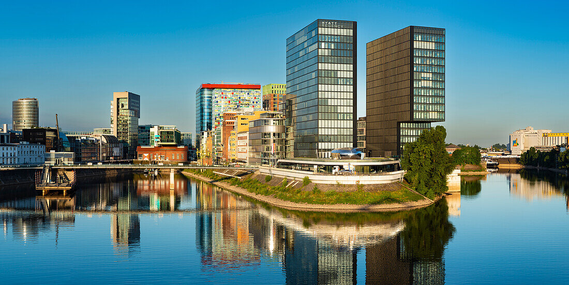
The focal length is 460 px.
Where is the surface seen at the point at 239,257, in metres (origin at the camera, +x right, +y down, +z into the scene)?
(-6.39, 16.37, 65.69)

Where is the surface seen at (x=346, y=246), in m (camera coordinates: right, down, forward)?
(9.32, 15.63, 69.31)

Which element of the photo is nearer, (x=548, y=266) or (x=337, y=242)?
(x=548, y=266)

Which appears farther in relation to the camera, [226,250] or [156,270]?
[226,250]

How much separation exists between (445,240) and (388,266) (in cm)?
1979

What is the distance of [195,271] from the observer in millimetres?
58250

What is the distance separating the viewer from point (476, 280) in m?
54.7

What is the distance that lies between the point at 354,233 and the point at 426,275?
2180cm

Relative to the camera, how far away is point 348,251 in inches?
2635

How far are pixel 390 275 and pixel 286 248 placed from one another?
18844mm

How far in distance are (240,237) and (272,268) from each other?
19.0 meters

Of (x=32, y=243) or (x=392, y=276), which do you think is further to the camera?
(x=32, y=243)

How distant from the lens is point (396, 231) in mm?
78875

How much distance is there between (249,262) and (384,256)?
61.9 feet

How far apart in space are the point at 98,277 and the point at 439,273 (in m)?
41.8

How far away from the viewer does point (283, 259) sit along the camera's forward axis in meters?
64.3

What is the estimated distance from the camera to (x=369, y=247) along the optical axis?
68500 mm

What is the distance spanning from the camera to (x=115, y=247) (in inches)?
2746

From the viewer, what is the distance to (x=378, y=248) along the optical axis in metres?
67.9

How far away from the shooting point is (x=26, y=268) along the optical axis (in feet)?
194

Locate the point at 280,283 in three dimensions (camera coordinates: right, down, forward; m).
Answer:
(-0.52, 16.47, 53.91)
